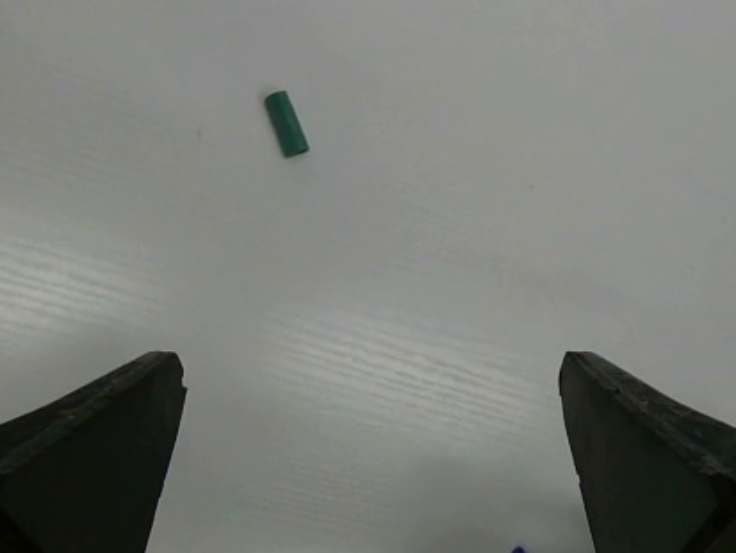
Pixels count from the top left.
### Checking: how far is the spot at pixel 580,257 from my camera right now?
40.1 centimeters.

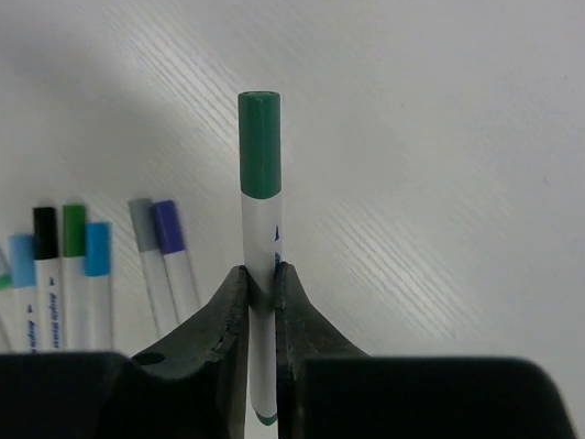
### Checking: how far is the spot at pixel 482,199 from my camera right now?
25.1 centimeters.

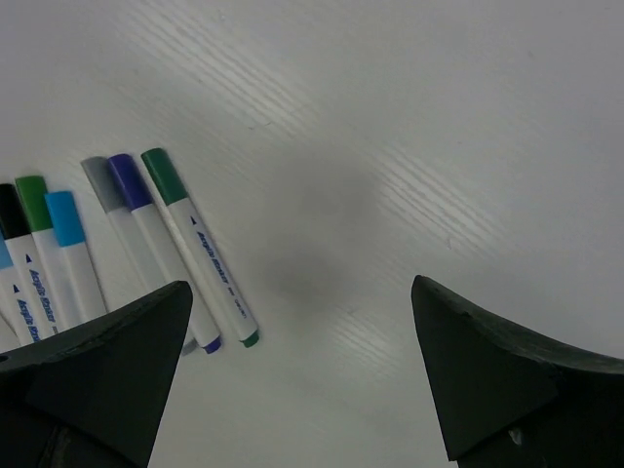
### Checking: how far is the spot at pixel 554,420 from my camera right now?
6.2 centimeters.

